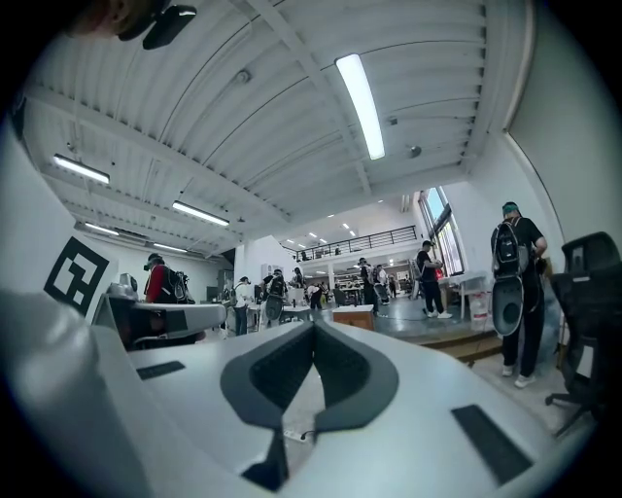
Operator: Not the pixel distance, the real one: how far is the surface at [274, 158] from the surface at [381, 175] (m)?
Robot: 1.80 m
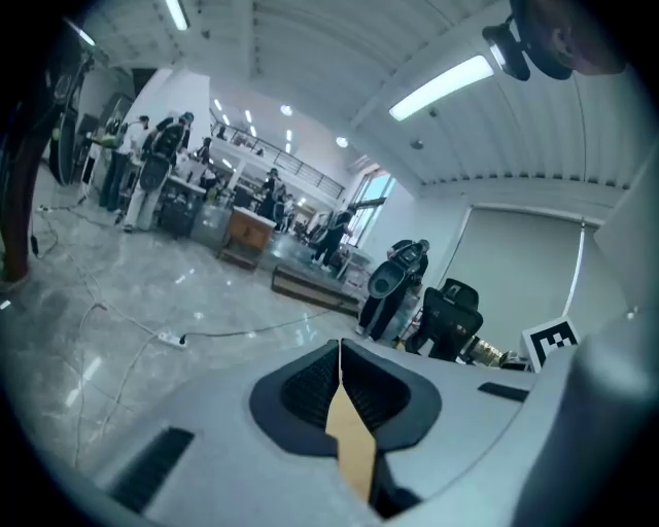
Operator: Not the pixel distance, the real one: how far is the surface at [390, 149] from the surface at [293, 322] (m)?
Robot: 3.18 m
